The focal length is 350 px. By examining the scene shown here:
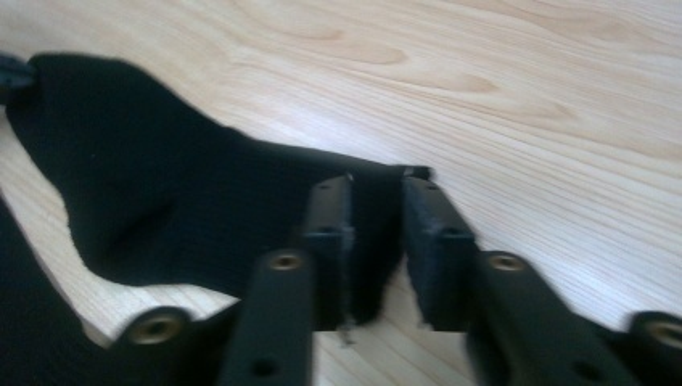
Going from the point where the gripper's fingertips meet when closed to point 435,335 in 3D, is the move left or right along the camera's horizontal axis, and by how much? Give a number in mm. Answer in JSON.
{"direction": "right", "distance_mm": 26}

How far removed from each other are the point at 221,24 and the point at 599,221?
0.23 metres

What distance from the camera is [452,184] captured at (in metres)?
0.15

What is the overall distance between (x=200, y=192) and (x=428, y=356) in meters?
0.12

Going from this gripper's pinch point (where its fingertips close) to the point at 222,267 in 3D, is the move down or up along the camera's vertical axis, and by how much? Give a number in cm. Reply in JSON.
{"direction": "down", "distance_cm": 2.1}

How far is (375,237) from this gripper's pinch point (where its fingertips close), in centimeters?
2.1

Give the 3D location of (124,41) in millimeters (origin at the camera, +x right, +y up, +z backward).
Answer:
(-143, 102, -231)

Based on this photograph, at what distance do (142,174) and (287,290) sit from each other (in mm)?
143

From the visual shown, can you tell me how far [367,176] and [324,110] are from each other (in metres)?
0.05

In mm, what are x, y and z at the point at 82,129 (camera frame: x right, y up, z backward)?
(-139, 35, -188)

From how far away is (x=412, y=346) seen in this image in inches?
5.06

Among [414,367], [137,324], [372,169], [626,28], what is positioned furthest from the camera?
[626,28]

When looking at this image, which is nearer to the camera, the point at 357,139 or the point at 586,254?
the point at 586,254

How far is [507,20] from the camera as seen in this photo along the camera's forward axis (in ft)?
0.62

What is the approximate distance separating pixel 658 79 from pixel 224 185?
0.21 meters

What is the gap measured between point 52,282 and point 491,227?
0.20 metres

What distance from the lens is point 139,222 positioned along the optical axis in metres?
0.16

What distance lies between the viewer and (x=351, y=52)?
196 millimetres

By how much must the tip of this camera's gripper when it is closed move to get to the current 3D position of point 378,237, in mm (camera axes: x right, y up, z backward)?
(6, -8, -19)

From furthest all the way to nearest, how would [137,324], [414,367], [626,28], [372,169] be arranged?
[626,28] > [372,169] > [414,367] > [137,324]

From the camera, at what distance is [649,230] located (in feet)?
0.44

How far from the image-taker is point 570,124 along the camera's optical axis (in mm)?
156

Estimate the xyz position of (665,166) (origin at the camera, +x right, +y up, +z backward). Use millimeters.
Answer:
(134, 11, -142)

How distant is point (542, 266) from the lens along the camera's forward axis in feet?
0.44

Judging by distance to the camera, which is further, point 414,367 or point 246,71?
point 246,71

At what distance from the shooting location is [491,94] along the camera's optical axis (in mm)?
169
